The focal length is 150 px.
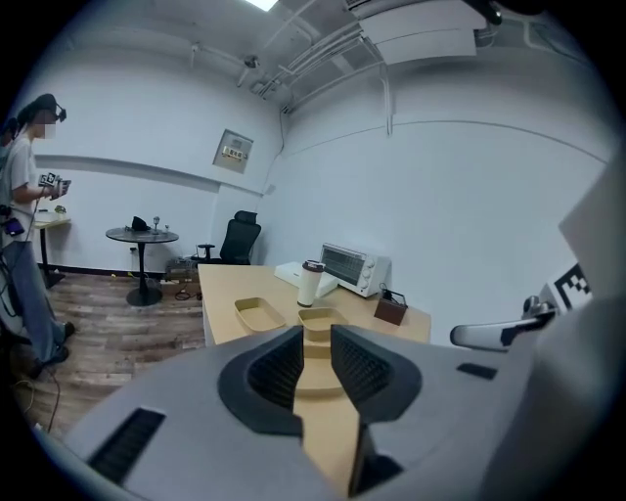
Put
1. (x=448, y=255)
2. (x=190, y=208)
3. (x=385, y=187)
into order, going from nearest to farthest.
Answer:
(x=448, y=255)
(x=385, y=187)
(x=190, y=208)

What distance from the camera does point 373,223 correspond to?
1.068m

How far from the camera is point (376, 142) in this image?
1.066 meters

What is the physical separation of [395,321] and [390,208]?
2.502 ft

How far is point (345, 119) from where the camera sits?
1311 millimetres

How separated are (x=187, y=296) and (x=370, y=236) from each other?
2174mm

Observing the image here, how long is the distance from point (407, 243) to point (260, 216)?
2.175 meters

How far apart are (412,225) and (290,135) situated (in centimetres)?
238.4

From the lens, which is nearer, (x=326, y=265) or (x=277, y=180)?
(x=326, y=265)

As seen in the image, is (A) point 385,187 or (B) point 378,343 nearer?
(B) point 378,343

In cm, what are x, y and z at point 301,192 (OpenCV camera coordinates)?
(-15.8, -71.4, 171.0)

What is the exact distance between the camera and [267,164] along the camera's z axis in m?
2.182

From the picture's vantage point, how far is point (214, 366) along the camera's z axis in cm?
4.9

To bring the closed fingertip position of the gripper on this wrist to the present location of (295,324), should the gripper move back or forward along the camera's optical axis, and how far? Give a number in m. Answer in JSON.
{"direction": "forward", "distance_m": 0.354}

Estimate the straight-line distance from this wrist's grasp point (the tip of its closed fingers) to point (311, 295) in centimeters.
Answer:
49.7

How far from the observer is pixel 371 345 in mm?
72

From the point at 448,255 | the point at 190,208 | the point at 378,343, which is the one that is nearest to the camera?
the point at 378,343

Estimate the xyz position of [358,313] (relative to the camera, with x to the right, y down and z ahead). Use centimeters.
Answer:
(20.2, 28.9, 63.6)

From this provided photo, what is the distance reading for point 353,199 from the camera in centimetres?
120.5

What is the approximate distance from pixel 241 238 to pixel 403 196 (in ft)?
6.271

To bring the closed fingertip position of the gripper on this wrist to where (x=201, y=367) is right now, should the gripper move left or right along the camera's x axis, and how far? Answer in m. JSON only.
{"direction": "left", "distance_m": 0.060}

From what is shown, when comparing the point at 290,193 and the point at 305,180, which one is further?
the point at 290,193

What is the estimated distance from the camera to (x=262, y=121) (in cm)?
189.6

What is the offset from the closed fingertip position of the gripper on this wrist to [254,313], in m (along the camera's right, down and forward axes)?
(-0.209, 0.157, 0.342)

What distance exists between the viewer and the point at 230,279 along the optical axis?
2.176 ft

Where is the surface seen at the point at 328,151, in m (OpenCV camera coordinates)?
(0.150, -1.120, 1.462)

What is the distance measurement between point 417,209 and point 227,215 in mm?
2319
